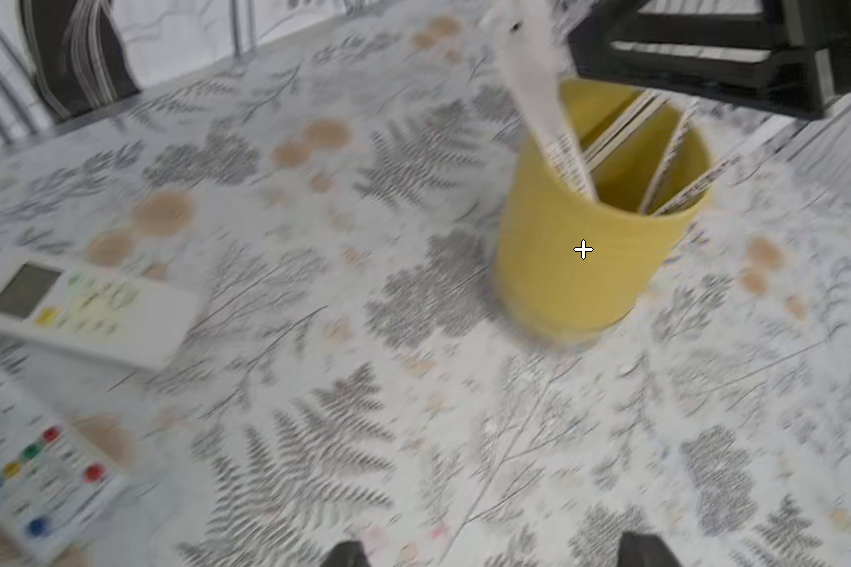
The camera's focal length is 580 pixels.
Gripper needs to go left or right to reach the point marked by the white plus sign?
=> right
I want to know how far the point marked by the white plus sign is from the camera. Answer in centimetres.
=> 32.7 centimeters
